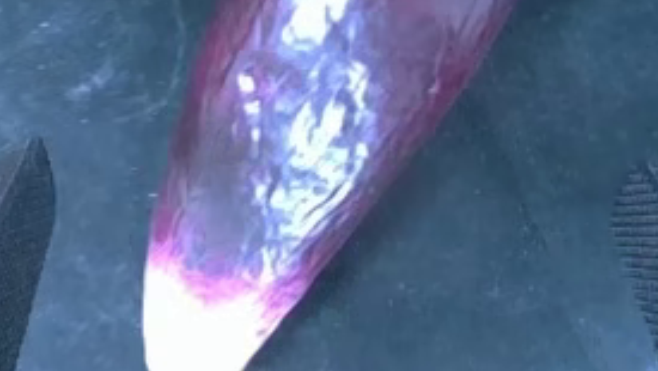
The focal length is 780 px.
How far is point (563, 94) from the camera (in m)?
0.156
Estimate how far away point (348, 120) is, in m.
0.127
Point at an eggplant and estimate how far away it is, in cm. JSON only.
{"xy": [319, 94], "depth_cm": 12.5}
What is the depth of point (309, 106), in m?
0.127
